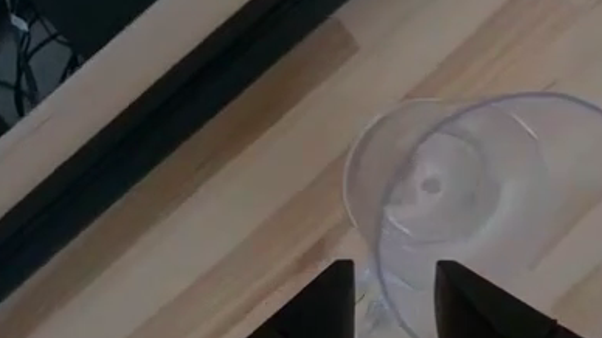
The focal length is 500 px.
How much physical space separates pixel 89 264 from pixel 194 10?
0.328 ft

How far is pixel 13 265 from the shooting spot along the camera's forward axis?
0.18 meters

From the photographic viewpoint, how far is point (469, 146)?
192 mm

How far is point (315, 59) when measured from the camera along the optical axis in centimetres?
18.7

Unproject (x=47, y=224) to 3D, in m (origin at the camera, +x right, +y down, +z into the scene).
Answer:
(-0.084, 0.019, 0.175)

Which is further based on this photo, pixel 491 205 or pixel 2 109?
pixel 2 109

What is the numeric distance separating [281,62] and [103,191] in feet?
0.25

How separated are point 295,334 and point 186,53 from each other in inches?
5.01

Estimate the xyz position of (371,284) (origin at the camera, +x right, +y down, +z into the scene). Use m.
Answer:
(0.029, 0.047, 0.199)

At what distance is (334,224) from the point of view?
195 millimetres

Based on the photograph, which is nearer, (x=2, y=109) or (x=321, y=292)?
(x=321, y=292)

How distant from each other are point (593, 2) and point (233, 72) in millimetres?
140

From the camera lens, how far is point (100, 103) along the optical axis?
17.9 centimetres

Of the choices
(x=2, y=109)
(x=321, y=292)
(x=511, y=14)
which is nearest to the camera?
(x=321, y=292)

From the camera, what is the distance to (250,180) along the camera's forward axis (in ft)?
0.63

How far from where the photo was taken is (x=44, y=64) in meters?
0.92

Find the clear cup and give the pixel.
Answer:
(500,213)

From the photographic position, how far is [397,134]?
7.53 inches
